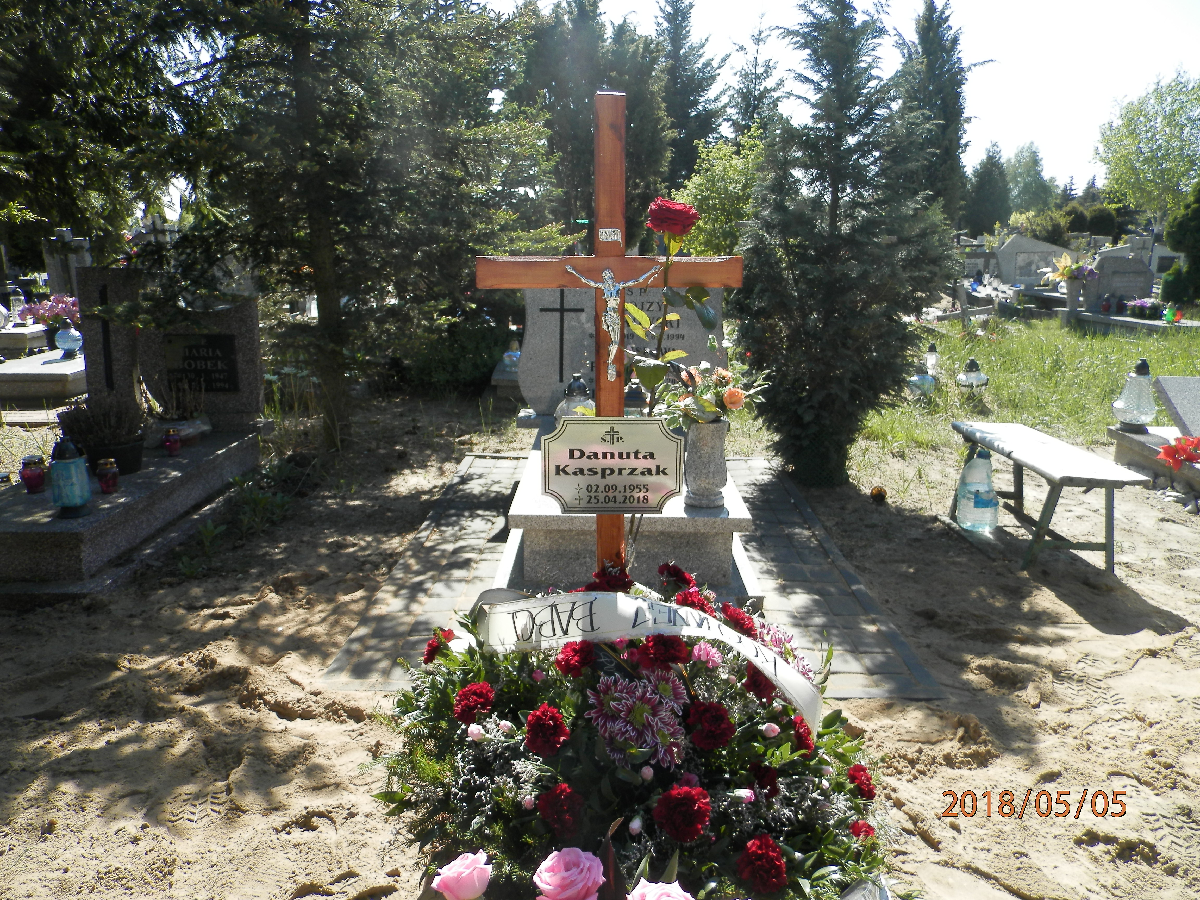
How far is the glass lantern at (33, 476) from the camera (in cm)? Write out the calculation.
Edge pixels: (32, 455), (32, 493)
Physical span ≈ 15.7 cm
Span in pixels = 493 − 455 = 38 px
Focal length ≈ 870 px
Distance from the camera = focal length × physical span ÷ span in pixels = 870 × 15.7 ÷ 38 = 359.4 cm
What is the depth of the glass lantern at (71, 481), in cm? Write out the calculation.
Edge pixels: (63, 433), (68, 518)
Physical span ≈ 31.2 cm
Span in pixels = √((68 − 63)² + (518 − 433)²) = 85 px
Distance from the camera = focal length × physical span ÷ span in pixels = 870 × 31.2 ÷ 85 = 319.3 cm
